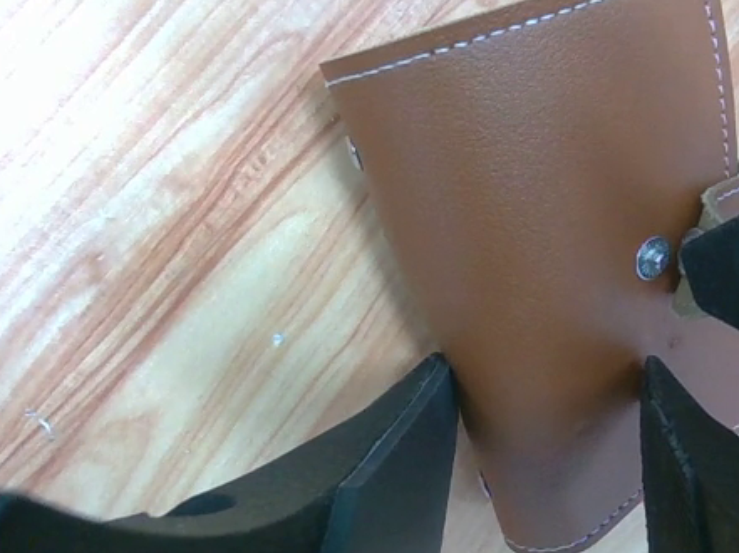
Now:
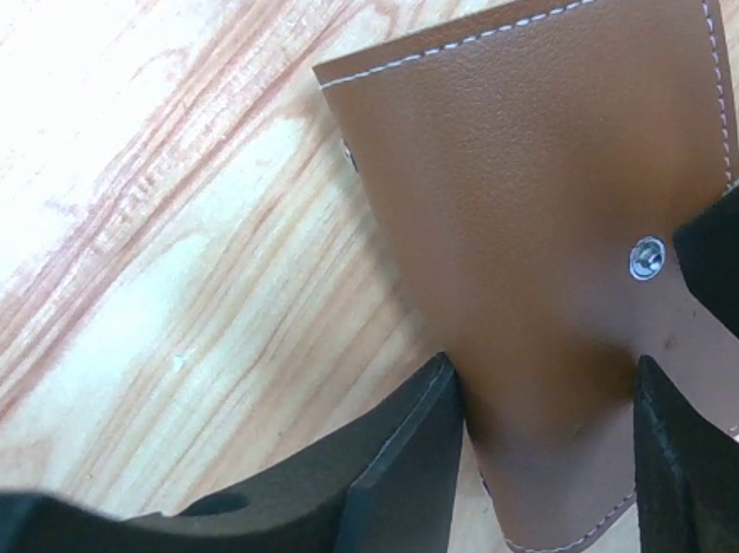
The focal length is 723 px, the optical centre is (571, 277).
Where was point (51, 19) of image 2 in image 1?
[181, 0]
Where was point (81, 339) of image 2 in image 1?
[189, 313]
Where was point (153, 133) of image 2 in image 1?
[268, 113]
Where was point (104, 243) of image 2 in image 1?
[216, 220]
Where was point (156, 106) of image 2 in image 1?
[272, 87]
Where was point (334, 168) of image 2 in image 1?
hidden
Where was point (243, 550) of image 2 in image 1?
on the gripper
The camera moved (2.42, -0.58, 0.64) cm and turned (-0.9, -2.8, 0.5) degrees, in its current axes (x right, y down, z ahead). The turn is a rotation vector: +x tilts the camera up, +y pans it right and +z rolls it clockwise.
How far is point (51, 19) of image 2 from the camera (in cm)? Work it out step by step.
In image 1: (181, 0)
Lens distortion: too large to triangulate
Estimated depth ≈ 11.4 cm
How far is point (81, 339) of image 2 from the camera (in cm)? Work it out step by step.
In image 1: (189, 313)
Lens distortion: small
Corrected for the turn = (189, 313) rotated by (0.9, 2.8, -0.5) degrees = (234, 304)
Disparity in x = 234 - 81 = 153 px
Pixels from centre = 234 - 571 = -337 px
Depth = (focal length * move right - pixels from centre * move ahead) / disparity = (723 * 2.42 - (-337) * 0.64) / 153 = (1749.66 - (-215.68)) / 153 = 1965.34 / 153 = 12.8 cm
